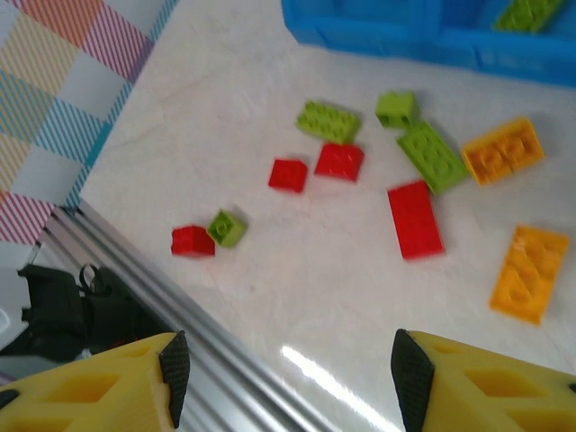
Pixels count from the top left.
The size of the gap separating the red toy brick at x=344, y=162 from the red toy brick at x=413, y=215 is 1.6 in.
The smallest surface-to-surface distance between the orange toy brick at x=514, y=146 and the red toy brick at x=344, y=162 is 3.5 in.
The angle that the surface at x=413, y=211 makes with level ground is 2 deg.
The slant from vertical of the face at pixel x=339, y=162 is 87 deg.
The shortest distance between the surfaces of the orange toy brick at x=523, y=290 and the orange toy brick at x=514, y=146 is 1.6 in.
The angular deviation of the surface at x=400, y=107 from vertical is 87 deg.
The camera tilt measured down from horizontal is 56 deg.
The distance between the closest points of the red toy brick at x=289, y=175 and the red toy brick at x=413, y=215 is 3.7 in.
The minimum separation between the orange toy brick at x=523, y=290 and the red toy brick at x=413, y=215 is 1.6 in.
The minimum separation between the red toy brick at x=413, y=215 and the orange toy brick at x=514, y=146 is 1.3 in.
